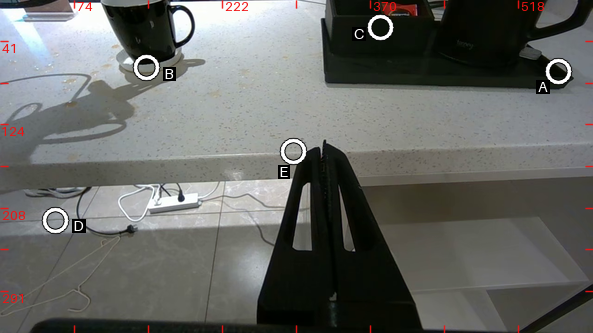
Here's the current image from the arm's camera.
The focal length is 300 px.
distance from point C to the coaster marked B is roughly 36 cm
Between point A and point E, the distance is 41 cm.
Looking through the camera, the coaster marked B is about 45 cm away.
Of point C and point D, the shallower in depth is point C.
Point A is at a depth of 42 cm.
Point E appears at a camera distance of 32 cm.
